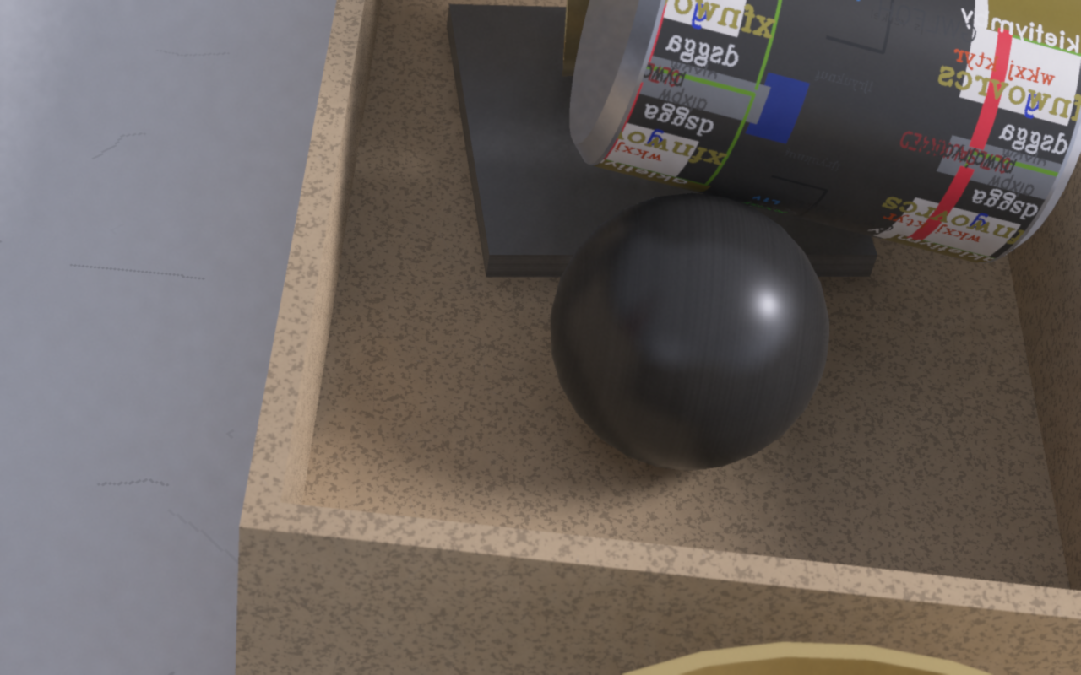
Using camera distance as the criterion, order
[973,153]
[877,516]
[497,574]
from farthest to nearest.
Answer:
[877,516], [973,153], [497,574]

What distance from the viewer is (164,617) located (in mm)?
432

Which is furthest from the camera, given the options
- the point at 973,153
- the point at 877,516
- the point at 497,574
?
the point at 877,516

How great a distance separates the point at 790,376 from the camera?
0.440 metres

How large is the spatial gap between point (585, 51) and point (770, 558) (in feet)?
0.529

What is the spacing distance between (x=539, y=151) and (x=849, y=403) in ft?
0.372

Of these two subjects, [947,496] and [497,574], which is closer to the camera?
[497,574]

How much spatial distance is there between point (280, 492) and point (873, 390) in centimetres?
19.6

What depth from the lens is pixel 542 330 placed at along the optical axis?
0.504 m

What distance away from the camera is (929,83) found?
0.435m

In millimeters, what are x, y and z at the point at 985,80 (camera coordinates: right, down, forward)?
(101, -58, 437)

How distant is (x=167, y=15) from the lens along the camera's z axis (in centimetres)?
57.8

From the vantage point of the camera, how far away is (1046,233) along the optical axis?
516mm

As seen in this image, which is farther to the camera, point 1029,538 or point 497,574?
point 1029,538

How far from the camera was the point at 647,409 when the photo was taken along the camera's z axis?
438 mm

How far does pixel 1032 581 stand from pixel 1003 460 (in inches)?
1.51

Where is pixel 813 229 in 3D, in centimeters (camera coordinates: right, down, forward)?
(7.6, -3.0, 53.2)

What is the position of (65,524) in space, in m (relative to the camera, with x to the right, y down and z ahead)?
(-0.110, 0.043, 0.445)

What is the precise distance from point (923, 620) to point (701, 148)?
0.125 m

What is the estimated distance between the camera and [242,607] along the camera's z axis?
1.237ft

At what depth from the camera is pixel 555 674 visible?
0.390m

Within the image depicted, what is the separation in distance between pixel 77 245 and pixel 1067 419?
25.9 centimetres

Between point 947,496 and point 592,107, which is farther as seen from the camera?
point 947,496
